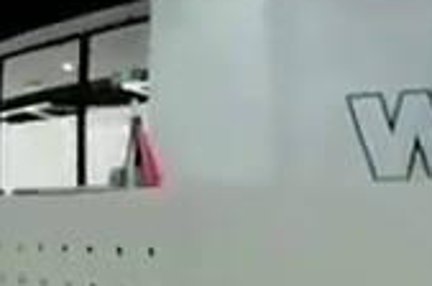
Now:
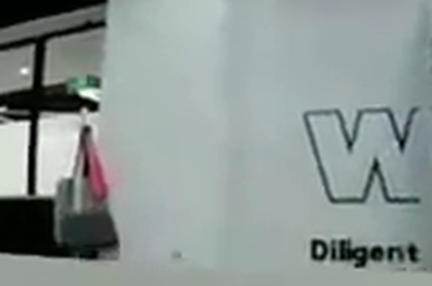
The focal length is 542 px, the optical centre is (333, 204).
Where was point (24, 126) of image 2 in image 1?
[70, 120]
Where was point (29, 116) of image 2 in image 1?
[75, 110]
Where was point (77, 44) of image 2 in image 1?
[120, 39]
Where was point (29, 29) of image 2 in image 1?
[73, 26]
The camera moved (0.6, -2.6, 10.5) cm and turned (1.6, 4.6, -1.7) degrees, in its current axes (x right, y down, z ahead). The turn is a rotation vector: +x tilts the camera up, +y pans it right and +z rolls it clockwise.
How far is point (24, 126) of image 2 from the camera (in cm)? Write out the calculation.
In image 1: (70, 120)
Lens distortion: too large to triangulate
Estimated depth ≈ 357.5 cm
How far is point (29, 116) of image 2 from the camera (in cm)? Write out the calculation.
In image 1: (75, 110)
Lens distortion: too large to triangulate
Estimated depth ≈ 355.1 cm
